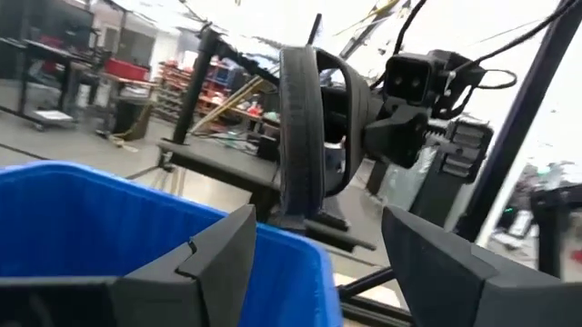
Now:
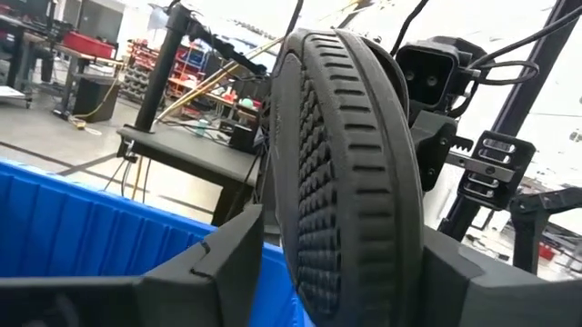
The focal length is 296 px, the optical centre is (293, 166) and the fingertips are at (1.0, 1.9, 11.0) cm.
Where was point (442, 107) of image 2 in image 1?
[426, 104]
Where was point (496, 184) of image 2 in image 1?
[470, 164]
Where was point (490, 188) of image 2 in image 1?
[466, 168]
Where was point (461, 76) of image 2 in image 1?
[439, 79]
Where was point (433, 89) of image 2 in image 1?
[417, 90]
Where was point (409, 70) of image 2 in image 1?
[398, 76]
